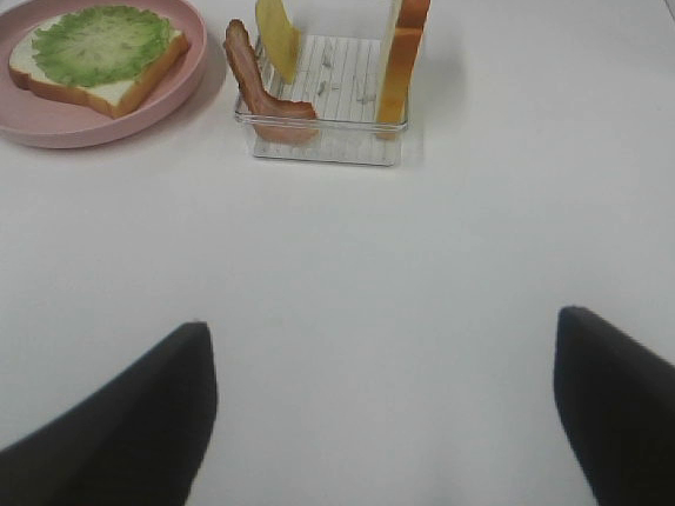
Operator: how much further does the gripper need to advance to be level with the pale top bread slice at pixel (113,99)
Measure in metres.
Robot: approximately 0.381 metres
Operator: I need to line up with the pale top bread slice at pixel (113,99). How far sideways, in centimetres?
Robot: left: 20.5 centimetres
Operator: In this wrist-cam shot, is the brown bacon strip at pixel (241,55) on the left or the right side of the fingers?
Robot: left
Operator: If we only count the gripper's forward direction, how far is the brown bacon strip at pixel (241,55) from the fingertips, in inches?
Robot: approximately 13.8 inches
